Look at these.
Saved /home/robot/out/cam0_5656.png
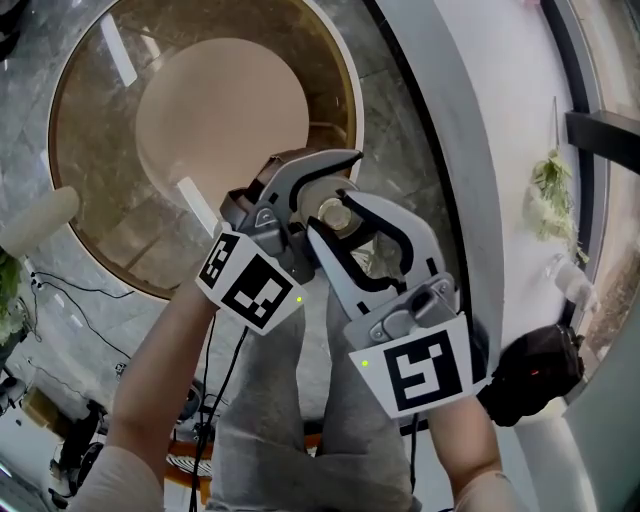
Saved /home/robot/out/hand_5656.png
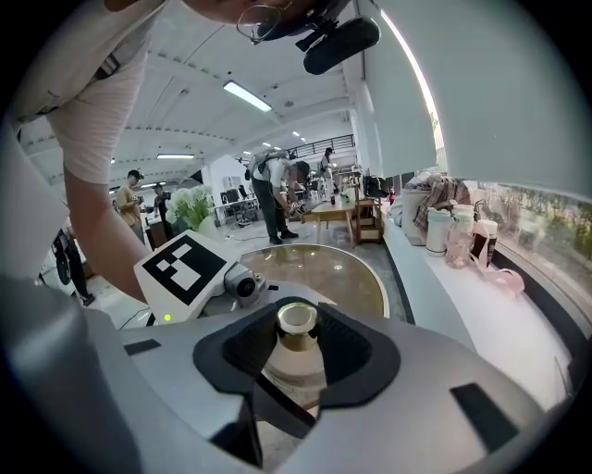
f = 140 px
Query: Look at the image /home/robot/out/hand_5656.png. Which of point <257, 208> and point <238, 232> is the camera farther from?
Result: point <257, 208>
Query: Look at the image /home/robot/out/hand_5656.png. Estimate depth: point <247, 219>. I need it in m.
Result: about 4.23 m
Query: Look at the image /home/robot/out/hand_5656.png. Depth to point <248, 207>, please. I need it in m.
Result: about 4.35 m
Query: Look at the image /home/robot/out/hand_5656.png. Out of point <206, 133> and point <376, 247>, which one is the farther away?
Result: point <206, 133>
